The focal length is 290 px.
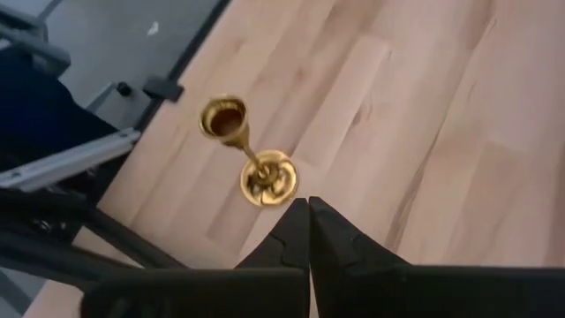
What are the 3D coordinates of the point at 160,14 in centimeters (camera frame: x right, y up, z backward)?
(-67.1, 82.0, -159.2)

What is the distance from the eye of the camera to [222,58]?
39.8cm

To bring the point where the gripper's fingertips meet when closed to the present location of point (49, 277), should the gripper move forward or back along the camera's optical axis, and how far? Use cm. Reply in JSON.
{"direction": "forward", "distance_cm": 9.2}

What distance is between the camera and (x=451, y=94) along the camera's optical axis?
32.9cm

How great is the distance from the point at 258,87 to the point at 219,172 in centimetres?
12.1

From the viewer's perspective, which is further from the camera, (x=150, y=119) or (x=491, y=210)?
(x=150, y=119)

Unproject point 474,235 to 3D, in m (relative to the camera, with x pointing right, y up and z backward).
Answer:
(0.194, -0.074, -0.283)

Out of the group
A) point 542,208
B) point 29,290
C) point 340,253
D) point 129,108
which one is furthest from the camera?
point 129,108

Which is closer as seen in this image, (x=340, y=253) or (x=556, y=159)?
(x=340, y=253)

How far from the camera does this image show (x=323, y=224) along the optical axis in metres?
0.081

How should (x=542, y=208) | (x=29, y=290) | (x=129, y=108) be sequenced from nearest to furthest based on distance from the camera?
1. (x=542, y=208)
2. (x=29, y=290)
3. (x=129, y=108)

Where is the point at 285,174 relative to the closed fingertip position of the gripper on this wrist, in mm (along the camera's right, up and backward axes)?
(-5, 4, -220)

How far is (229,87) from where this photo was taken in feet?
1.253

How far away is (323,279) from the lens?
8.0 cm

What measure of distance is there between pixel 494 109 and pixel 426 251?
0.584ft

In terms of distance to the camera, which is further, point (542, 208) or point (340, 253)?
point (542, 208)

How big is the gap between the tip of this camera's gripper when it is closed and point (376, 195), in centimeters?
22.2

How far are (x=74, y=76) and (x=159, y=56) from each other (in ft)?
1.644

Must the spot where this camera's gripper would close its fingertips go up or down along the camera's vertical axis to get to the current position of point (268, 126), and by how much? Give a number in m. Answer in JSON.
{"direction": "up", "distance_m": 0.061}

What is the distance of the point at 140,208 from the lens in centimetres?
34.9

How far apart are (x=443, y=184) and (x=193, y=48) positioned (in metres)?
0.369

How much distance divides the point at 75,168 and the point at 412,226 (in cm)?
37.0

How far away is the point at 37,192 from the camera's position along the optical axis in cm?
29.5

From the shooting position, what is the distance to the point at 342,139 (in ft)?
1.098

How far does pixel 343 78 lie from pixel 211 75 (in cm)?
17.8

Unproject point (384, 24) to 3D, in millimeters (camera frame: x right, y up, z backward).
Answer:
(136, 179, -372)

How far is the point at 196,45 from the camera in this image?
413 millimetres
